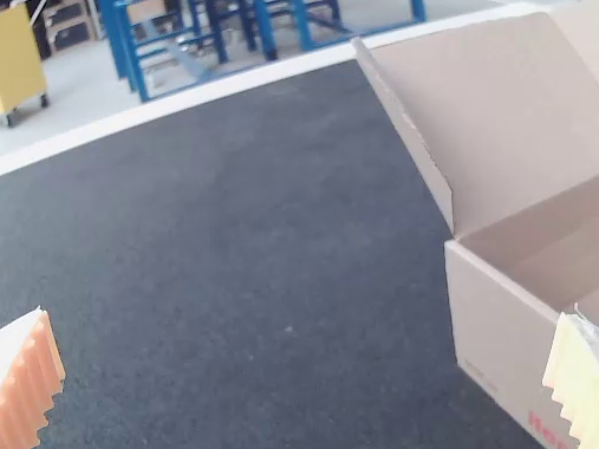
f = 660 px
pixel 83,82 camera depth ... 502.7 centimeters
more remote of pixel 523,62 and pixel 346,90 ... Pixel 346,90
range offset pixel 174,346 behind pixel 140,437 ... 7.8 centimeters
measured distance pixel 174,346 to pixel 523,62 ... 30.8 centimeters
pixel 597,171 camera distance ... 36.5 centimeters
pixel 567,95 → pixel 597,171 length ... 5.5 centimeters
